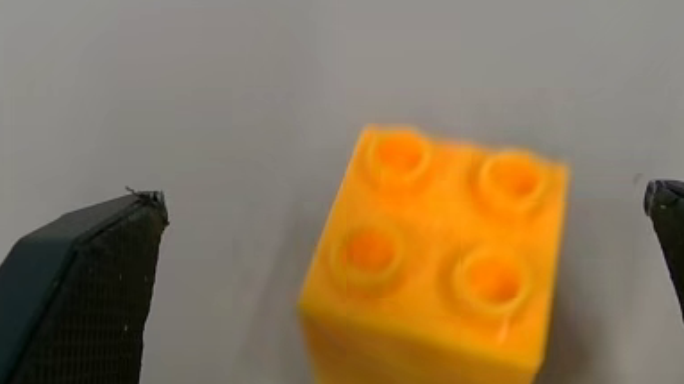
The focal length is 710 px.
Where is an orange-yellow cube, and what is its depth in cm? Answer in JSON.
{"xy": [436, 283], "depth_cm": 10.3}
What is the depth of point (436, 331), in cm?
9.9
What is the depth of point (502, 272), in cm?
10.4
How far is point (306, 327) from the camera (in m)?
0.107
